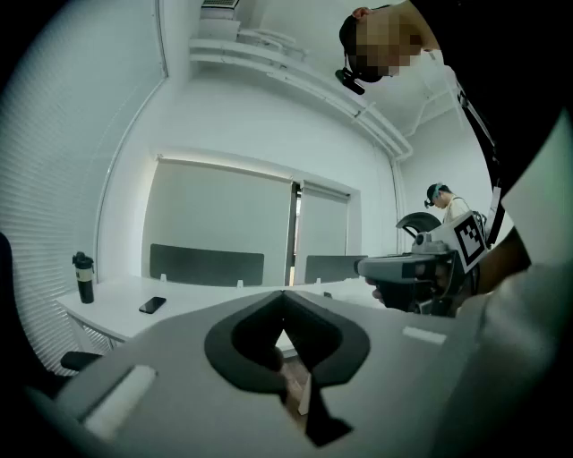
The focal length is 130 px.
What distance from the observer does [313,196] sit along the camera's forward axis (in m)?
1.476

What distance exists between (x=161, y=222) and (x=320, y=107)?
216.5cm

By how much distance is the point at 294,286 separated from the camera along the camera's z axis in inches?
40.19

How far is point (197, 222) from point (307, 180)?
1094 mm

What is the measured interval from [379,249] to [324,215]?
98.7cm

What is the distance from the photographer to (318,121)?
138.0 cm

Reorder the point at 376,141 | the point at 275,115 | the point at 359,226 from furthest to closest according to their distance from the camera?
the point at 376,141 → the point at 359,226 → the point at 275,115

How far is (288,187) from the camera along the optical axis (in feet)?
4.163

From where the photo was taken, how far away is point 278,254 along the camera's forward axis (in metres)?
1.190

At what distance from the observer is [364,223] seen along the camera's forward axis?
1.555m

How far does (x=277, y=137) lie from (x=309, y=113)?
68.6 cm

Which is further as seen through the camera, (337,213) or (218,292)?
(337,213)

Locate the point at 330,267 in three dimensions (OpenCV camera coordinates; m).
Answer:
(0.418, 0.362, 1.171)

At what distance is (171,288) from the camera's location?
637mm

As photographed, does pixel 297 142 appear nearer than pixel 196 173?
No

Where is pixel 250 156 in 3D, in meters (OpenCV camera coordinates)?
(-0.282, -0.589, 1.005)

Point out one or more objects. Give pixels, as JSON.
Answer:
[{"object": "phone", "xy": [153, 304]}]

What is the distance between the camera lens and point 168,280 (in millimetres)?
689
